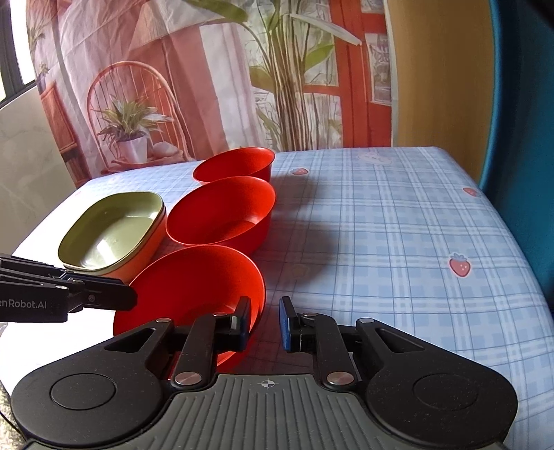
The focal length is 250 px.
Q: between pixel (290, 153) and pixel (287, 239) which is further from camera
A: Pixel (290, 153)
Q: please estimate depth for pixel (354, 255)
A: Around 9.5 inches
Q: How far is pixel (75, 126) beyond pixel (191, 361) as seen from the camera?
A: Around 25.5 inches
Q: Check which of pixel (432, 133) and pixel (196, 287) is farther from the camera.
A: Pixel (432, 133)
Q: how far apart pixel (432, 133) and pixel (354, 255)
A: Around 15.9 inches
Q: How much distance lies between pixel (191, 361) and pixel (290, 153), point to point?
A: Around 18.3 inches
